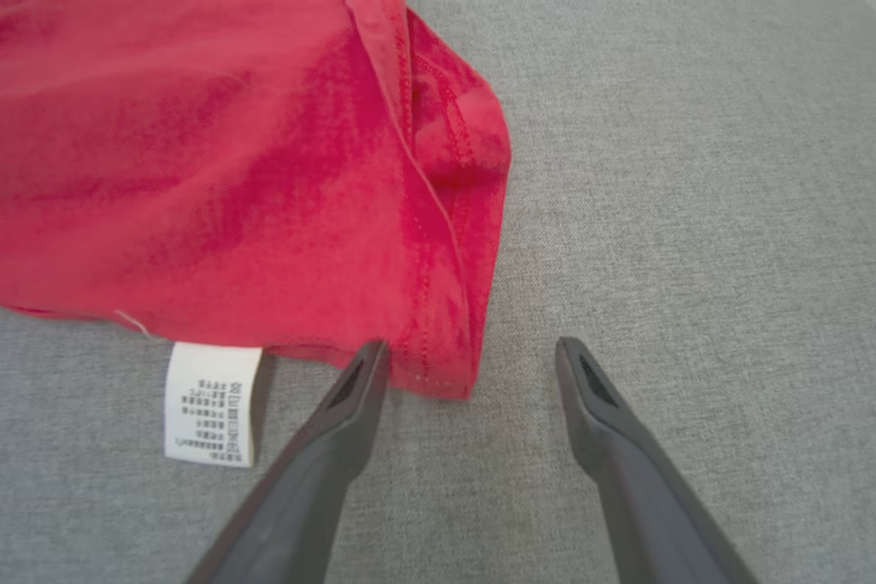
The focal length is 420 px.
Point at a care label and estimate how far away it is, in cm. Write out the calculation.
Location: (210, 401)
Endpoints: (208, 464), (218, 347)
Apparent size = √((218 - 208)² + (464 - 347)²) = 117 px
True size ≈ 3.3 cm
Depth = focal length · true size / apparent size = 420 · 3.3 / 117 = 11.8 cm
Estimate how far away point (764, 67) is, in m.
0.186
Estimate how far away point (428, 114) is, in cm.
14.5
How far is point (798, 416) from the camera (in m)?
0.120
